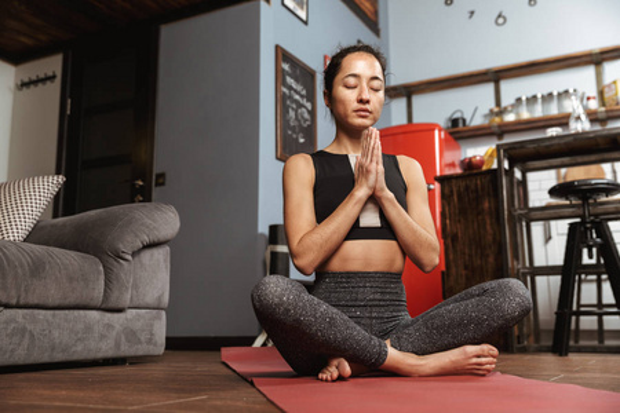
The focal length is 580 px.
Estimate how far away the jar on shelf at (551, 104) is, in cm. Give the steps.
Edge pixels: (550, 91), (550, 114)
Physical span ~ 18.5 cm
Span in pixels = 114 - 91 = 23 px
Depth = focal length * physical span / span in pixels = 580 * 18.5 / 23 = 466.5 cm
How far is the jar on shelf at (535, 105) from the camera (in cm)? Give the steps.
Edge pixels: (534, 94), (535, 117)
Physical span ~ 18.4 cm
Span in pixels = sqrt((535 - 534)**2 + (117 - 94)**2) = 23 px
Depth = focal length * physical span / span in pixels = 580 * 18.4 / 23 = 464.0 cm
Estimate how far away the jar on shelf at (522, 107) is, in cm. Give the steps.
Edge pixels: (519, 96), (523, 118)
Physical span ~ 18.5 cm
Span in pixels = sqrt((523 - 519)**2 + (118 - 96)**2) = 22 px
Depth = focal length * physical span / span in pixels = 580 * 18.5 / 22 = 487.7 cm
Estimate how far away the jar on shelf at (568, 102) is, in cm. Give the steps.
Edge pixels: (567, 88), (567, 112)
Physical span ~ 19.2 cm
Span in pixels = 112 - 88 = 24 px
Depth = focal length * physical span / span in pixels = 580 * 19.2 / 24 = 464.0 cm
